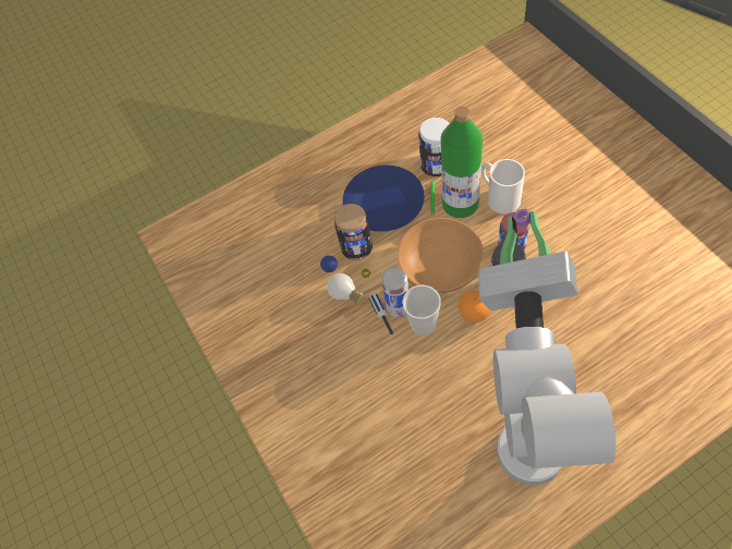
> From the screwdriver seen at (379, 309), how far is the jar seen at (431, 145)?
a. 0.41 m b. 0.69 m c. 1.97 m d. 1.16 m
a
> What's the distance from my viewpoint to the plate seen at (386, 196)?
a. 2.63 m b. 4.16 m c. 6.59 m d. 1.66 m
d
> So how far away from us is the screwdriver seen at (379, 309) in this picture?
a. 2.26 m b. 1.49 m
b
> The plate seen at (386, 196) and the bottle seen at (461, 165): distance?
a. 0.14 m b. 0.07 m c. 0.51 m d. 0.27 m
d
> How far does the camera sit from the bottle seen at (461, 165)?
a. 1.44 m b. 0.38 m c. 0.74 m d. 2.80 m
a
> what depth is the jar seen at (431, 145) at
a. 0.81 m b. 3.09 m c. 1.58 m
c
